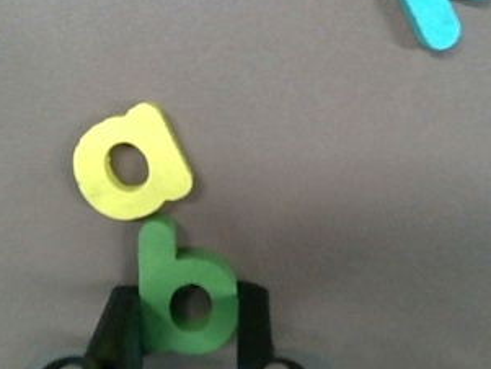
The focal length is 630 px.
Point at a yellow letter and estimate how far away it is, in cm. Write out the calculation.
Pixel: (144, 129)
Opposite edges: (81, 190), (177, 142)
Apparent size = √((177 - 81)² + (190 - 142)²) = 107 px
True size ≈ 2.6 cm
Distance from the camera = focal length · true size / apparent size = 630 · 2.6 / 107 = 15.3 cm
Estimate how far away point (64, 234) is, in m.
0.158
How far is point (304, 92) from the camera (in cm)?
15.4
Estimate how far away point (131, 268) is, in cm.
15.8
